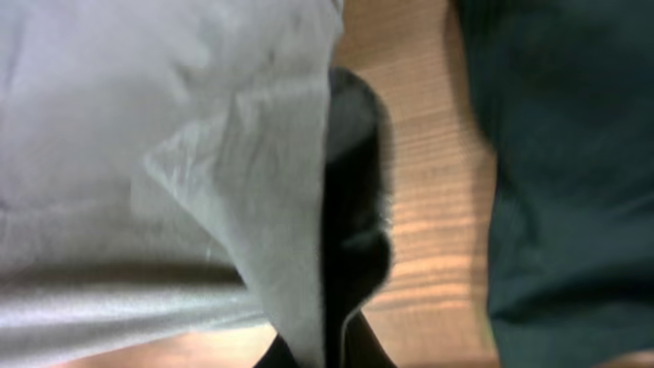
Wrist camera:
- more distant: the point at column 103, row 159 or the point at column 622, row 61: the point at column 103, row 159
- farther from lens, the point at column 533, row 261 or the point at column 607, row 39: the point at column 533, row 261
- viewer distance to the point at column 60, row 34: 185 millimetres
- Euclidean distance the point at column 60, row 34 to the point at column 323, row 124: 159 millimetres
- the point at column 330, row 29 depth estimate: 162 millimetres
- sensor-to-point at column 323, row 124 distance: 167 millimetres
